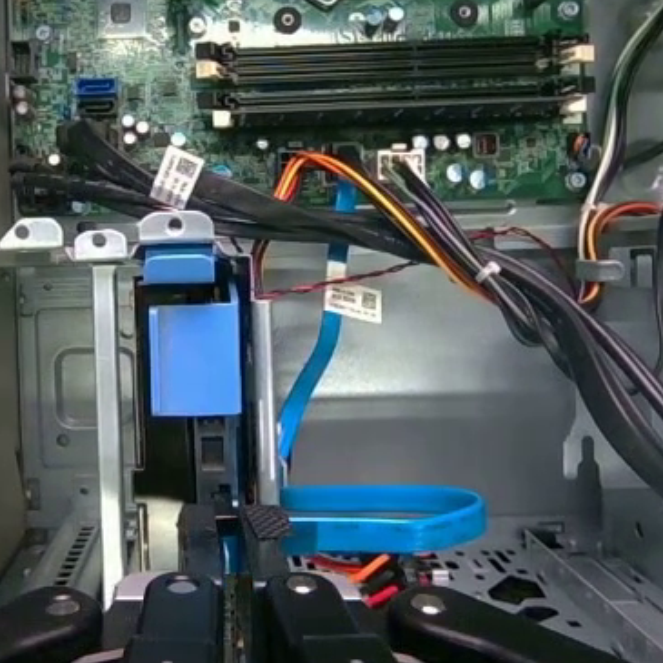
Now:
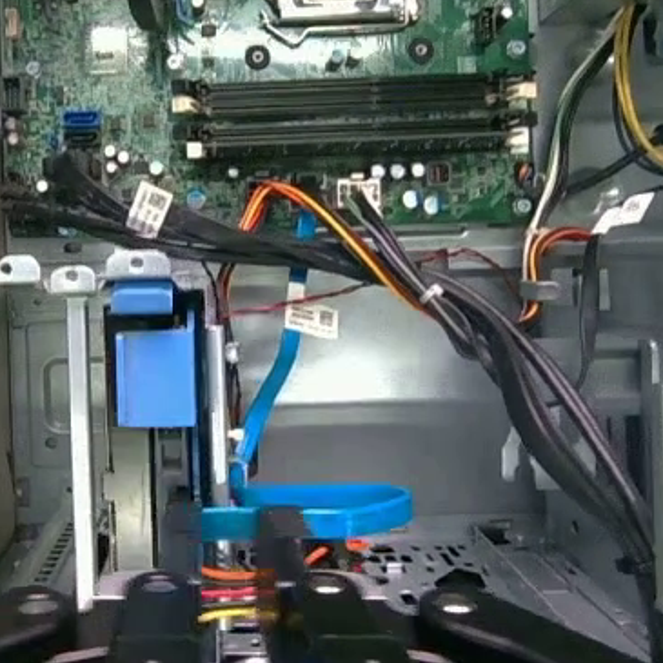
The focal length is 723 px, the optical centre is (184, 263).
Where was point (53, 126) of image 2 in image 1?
[66, 95]
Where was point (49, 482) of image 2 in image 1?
[62, 483]
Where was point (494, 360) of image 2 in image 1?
[562, 345]
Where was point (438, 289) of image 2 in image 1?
[495, 267]
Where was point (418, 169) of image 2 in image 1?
[464, 140]
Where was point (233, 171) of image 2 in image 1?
[263, 142]
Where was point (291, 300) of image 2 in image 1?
[331, 280]
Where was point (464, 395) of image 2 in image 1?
[513, 386]
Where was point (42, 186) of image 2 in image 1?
[54, 159]
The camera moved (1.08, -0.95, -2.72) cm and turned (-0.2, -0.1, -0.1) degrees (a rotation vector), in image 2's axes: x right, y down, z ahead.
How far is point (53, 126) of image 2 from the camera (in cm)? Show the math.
In image 1: (66, 95)
Lens distortion: small
Without the rotation = (66, 95) rotated by (0.2, 0.1, 0.1) degrees = (67, 92)
Shift in y = 92 - 126 = -34 px
Pixels from centre = 92 - 263 = -171 px
Depth = (focal length * move down - pixels from centre * move ahead) / shift = (723 * (-0.95) - (-171) * (-2.72)) / (-34) = (-686.85 - 465.12) / (-34) = -1151.97 / (-34) = 33.9 cm
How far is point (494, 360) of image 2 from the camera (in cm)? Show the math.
In image 1: (562, 345)
Lens distortion: small
Without the rotation = (562, 345) rotated by (0.2, 0.1, 0.1) degrees = (563, 343)
Shift in x = 563 - 494 = 69 px
Pixels from centre = 563 - 184 = 379 px
Depth = (focal length * move right - pixels from centre * move ahead) / shift = (723 * 1.08 - 379 * (-2.72)) / 69 = (780.84 - (-1030.88)) / 69 = 1811.72 / 69 = 26.3 cm
